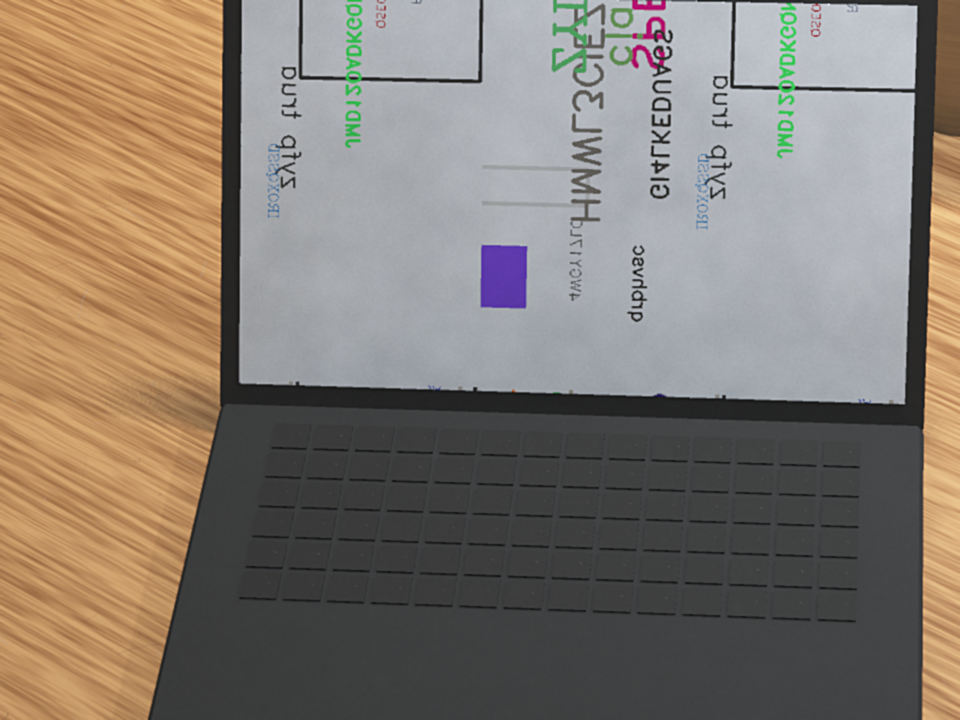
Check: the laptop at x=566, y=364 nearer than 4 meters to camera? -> Yes
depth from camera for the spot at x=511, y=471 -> Roughly 1.53 meters from the viewpoint.
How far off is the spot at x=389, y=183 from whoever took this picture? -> I'd say 1.55 meters.
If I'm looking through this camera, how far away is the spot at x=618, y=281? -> 1.54 meters from the camera.
